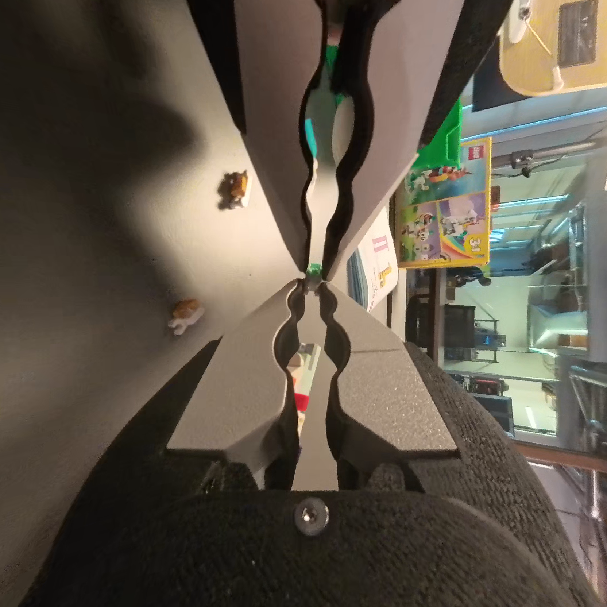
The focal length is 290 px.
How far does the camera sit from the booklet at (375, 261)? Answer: The depth is 13.6 inches.
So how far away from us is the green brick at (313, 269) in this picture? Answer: The depth is 5.5 inches.
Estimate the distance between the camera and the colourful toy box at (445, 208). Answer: Roughly 18.5 inches.
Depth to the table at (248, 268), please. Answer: Roughly 6.5 inches from the viewpoint.
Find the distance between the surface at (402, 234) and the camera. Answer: I'd estimate 19.7 inches.
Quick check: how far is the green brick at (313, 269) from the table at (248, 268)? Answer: About 1.7 inches apart.
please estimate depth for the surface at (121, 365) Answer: Approximately 4.1 inches.
